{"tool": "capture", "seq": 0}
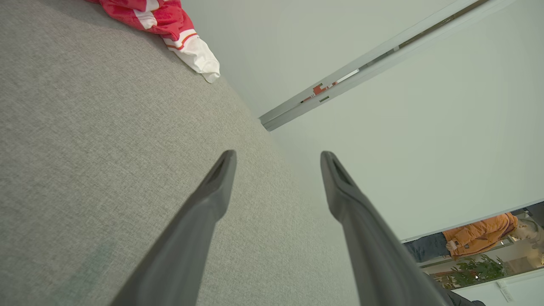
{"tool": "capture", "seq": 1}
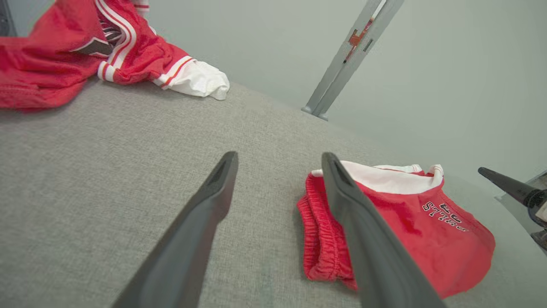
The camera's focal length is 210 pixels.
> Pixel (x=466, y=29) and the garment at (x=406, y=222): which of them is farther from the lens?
pixel (x=466, y=29)
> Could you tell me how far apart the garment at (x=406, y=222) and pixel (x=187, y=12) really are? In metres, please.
0.674 meters
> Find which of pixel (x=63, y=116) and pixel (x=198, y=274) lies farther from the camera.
pixel (x=63, y=116)
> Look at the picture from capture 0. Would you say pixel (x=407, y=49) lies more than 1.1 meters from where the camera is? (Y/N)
N
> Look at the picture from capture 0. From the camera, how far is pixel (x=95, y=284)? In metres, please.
0.129 meters
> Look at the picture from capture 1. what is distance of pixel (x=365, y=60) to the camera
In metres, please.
0.602 meters
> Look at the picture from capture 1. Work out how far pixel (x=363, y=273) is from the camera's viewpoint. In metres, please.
0.061 meters
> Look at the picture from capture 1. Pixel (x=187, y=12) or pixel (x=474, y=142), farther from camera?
pixel (x=474, y=142)
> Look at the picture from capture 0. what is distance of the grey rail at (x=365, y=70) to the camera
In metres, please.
0.669 meters
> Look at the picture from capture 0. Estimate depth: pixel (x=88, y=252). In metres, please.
0.132 meters
